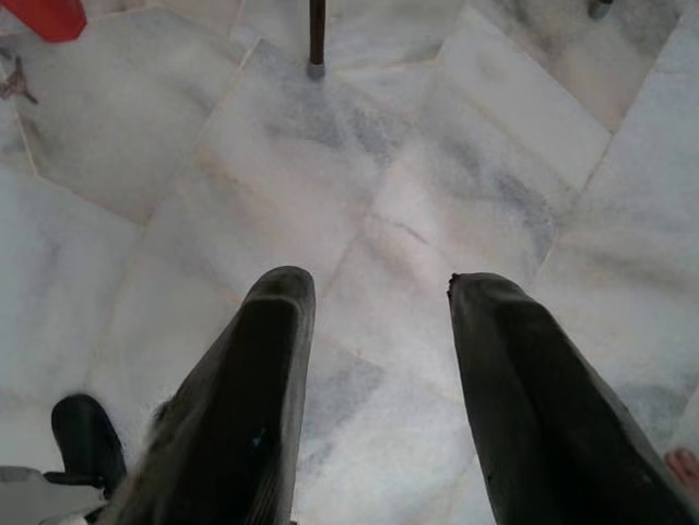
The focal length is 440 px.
camera to point x=117, y=108 distance pls
[centimeters]
65.3 centimeters.
Not the pixel distance, the real one: how far is point x=604, y=312 from point x=507, y=242 in centimeters?
20.3 centimeters.
Give me the depth of point x=101, y=322. [centimeters]
63.1 centimeters.
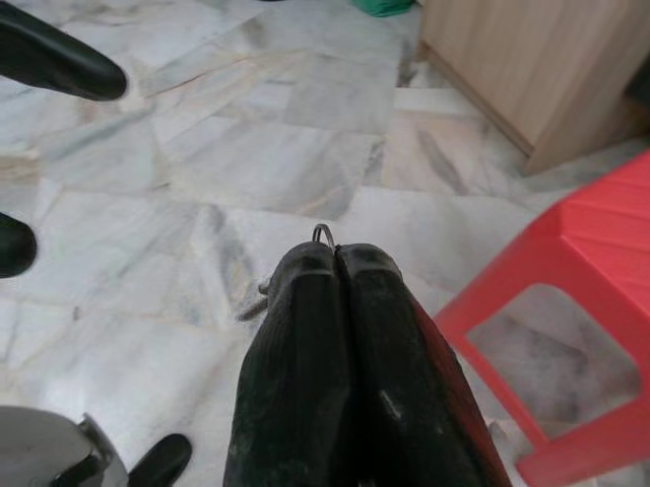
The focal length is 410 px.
camera to point x=343, y=130 distance pls
[centimeters]
116.8 centimeters.
Not the pixel distance, the real one: how far is point x=412, y=189 from point x=599, y=221 in centimeters?
59.6 centimeters.
Give me the depth of point x=41, y=195. [centimeters]
106.0 centimeters.
